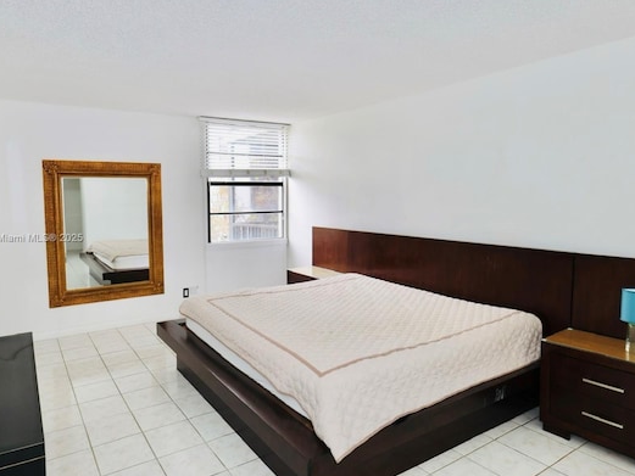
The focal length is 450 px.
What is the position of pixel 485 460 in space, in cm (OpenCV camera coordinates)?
(97, 128, 261)

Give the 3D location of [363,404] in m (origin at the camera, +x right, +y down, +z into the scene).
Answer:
(0.22, 0.81, 2.20)

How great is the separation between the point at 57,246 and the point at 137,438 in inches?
109

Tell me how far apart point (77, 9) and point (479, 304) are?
3267mm

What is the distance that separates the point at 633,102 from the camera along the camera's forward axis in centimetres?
284

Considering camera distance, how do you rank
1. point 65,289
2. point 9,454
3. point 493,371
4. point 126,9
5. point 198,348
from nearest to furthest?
point 9,454, point 126,9, point 493,371, point 198,348, point 65,289

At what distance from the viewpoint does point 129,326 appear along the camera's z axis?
17.0 ft

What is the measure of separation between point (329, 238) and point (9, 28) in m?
3.73

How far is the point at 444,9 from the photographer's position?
2.35 metres

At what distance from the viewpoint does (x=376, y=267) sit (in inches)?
191

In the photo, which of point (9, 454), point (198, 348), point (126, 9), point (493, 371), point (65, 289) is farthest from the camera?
point (65, 289)

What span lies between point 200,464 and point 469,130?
3.21 m

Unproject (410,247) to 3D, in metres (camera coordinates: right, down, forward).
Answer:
(0.90, 0.09, 4.41)

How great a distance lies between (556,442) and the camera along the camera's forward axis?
279 centimetres

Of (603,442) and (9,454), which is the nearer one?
(9,454)

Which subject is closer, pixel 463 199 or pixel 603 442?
pixel 603 442

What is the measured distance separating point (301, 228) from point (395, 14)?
3967mm

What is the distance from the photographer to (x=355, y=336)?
282 cm

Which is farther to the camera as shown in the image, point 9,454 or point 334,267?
point 334,267

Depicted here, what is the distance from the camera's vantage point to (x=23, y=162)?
4.54 m

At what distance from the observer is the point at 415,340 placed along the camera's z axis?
273 centimetres

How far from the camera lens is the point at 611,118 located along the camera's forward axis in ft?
9.67

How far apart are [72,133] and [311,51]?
3102mm
